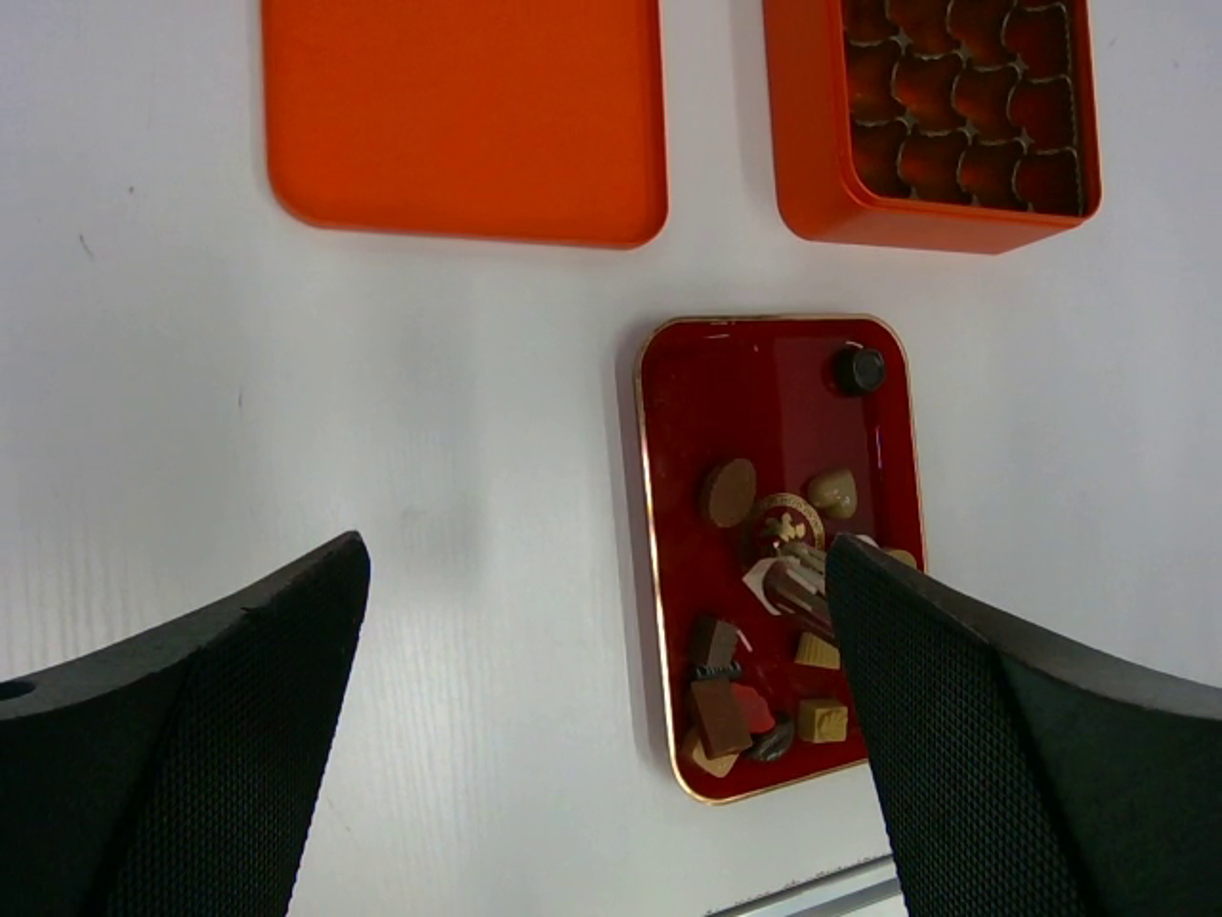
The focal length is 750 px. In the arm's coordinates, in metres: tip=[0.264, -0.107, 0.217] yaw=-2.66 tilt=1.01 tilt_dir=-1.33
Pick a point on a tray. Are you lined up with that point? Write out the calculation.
Tray: pixel (493, 119)
Going straight down, the gripper lands at: (437, 541)
Offset right in the picture ≈ 0.019 m
Offset up in the picture ≈ 0.199 m
Picture right, in the arm's axes = (cos(yaw), sin(yaw)) = (cos(-2.66), sin(-2.66)) = (-0.886, -0.463)
Picture up, in the arm's axes = (-sin(yaw), cos(yaw)) = (0.463, -0.886)
Move = offset right × picture right + offset up × picture up = 0.019 × (-0.886, -0.463) + 0.199 × (0.463, -0.886) = (0.075, -0.185) m
New position = tip + move = (0.264, -0.107) + (0.075, -0.185) = (0.339, -0.292) m
Distance to move = √(0.075² + (-0.185)²) = 0.200 m
Lined up (within 0.02 m)? 0.200 ≥ 0.02, so no
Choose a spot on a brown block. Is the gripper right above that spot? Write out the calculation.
Brown block: pixel (821, 717)
Going straight down, the gripper lands at: (437, 541)
Offset right in the picture ≈ 0.199 m
Offset up in the picture ≈ -0.092 m
Picture right, in the arm's axes = (cos(yaw), sin(yaw)) = (cos(-2.66), sin(-2.66)) = (-0.886, -0.463)
Picture up, in the arm's axes = (-sin(yaw), cos(yaw)) = (0.463, -0.886)
Move = offset right × picture right + offset up × picture up = 0.199 × (-0.886, -0.463) + (-0.092) × (0.463, -0.886) = (-0.219, -0.011) m
New position = tip + move = (0.264, -0.107) + (-0.219, -0.011) = (0.045, -0.118) m
Distance to move = √((-0.219)² + (-0.011)²) = 0.219 m
Lined up (within 0.02 m)? 0.219 ≥ 0.02, so no
